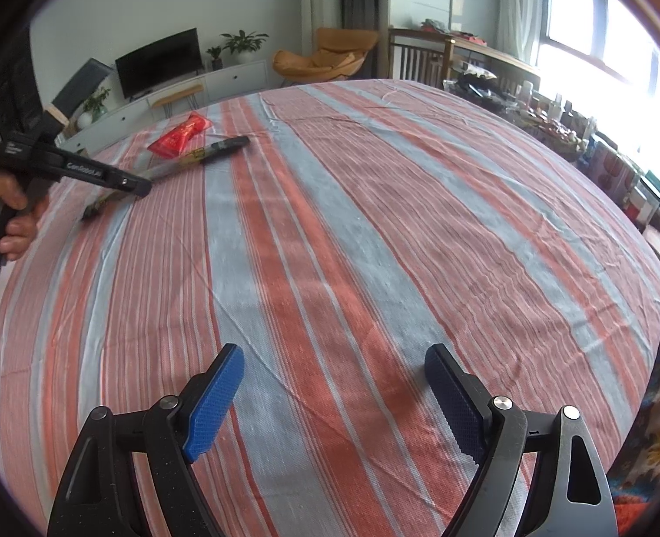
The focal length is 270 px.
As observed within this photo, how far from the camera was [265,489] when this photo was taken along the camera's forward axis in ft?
0.259

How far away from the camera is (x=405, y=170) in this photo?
0.738 feet

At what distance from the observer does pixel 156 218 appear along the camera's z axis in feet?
0.640

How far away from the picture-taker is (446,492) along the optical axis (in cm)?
7.4

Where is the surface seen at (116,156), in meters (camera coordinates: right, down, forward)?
(-0.374, -0.199, 0.328)

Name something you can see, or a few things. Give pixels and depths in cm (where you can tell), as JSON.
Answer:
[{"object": "black television", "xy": [159, 62]}, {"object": "white cabinet", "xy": [229, 81], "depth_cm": 197.3}, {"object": "orange armchair", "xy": [325, 58], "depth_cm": 162.0}, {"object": "red-and-grey striped tablecloth", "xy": [334, 231], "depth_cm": 17.3}, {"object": "bright window", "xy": [595, 36]}]

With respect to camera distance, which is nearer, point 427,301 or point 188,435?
point 188,435

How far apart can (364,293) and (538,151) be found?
15.76 inches

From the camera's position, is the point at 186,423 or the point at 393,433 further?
the point at 393,433

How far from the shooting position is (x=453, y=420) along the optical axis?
0.076 metres

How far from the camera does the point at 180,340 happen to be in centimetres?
12.4

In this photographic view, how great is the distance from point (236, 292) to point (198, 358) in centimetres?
4.3

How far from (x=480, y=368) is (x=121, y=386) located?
7.47 inches

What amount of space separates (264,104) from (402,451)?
1.607 ft

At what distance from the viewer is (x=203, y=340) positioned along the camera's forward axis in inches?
4.89

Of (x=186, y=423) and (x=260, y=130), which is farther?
(x=260, y=130)

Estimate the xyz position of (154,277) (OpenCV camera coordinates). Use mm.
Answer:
(-118, 5, 153)

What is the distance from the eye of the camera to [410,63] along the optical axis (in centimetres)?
159.4
